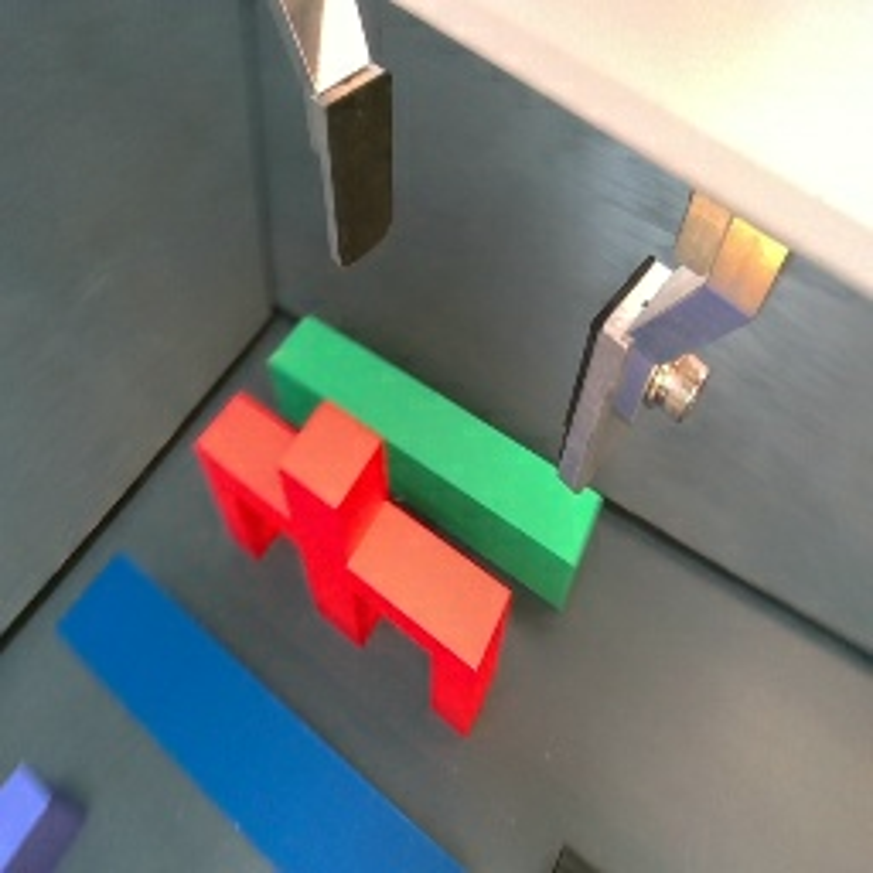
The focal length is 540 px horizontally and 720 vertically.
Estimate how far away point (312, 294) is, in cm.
38.2
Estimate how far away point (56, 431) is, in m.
0.292
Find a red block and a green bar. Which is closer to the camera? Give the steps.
Red block: at (322, 485), depth ≈ 20.6 cm
Green bar: at (451, 468), depth ≈ 28.7 cm
Compare the depths: 20.6 < 28.7
Closer to the camera: red block
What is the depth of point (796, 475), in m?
0.276
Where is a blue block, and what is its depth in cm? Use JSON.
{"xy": [288, 789], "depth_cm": 21.2}
